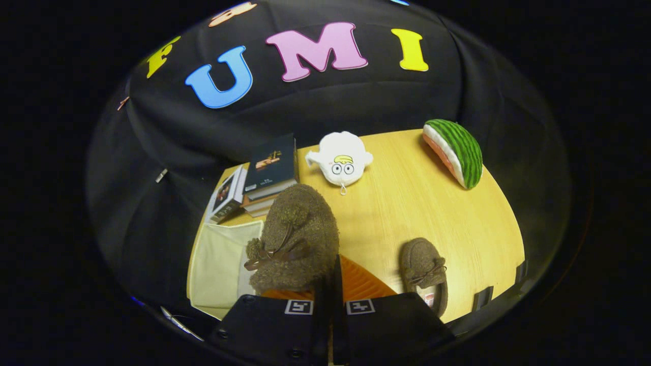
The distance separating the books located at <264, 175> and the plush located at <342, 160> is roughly 9 inches.
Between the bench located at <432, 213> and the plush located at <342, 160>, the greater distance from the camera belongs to the plush.
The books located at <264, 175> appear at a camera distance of 18 inches.
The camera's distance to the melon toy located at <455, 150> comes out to 14 inches.
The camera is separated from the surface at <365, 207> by 17 inches.
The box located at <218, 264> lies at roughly 12 inches from the camera.
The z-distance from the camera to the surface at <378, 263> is 13 inches.
